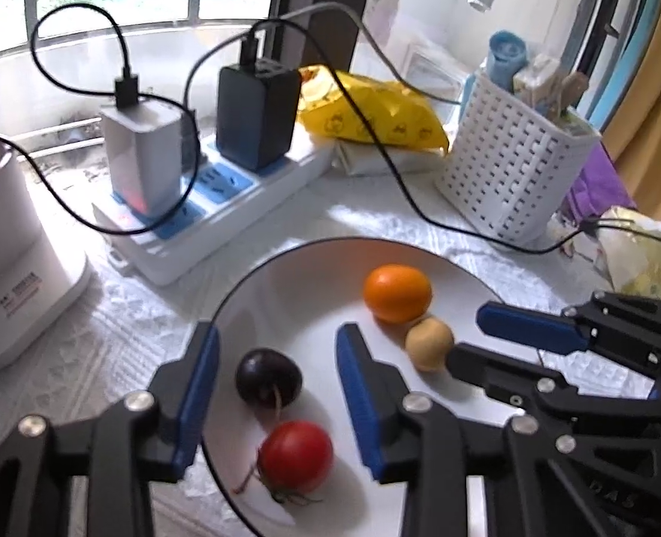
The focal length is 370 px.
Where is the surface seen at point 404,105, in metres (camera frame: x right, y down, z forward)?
(0.065, -0.132, 0.278)

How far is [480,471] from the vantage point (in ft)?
0.22

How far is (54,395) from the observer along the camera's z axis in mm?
128

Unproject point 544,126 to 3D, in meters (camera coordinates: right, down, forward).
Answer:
(0.150, -0.091, 0.207)

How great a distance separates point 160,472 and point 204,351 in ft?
0.14

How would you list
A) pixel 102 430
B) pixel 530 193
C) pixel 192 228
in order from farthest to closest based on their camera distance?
pixel 530 193, pixel 192 228, pixel 102 430

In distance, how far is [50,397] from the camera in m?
0.13

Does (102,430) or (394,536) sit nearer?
(102,430)

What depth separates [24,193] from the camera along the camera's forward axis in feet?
0.47

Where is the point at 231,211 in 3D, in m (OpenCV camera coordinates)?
(-0.057, -0.033, 0.205)

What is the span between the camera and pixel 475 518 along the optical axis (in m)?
0.12

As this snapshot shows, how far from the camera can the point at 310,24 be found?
27.0 cm

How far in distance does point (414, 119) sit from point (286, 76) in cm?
12.9

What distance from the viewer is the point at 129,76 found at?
0.479ft

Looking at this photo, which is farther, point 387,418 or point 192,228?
point 192,228

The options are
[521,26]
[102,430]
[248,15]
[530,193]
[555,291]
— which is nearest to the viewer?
[102,430]

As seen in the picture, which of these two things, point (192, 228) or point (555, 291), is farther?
point (555, 291)

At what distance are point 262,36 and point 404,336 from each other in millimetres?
318

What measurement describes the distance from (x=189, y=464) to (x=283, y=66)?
0.718ft

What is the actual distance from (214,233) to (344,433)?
12.8 cm

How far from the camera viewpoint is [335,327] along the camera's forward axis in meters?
0.19

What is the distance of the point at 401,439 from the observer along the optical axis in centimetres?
7.4

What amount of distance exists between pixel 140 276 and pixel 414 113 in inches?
9.52
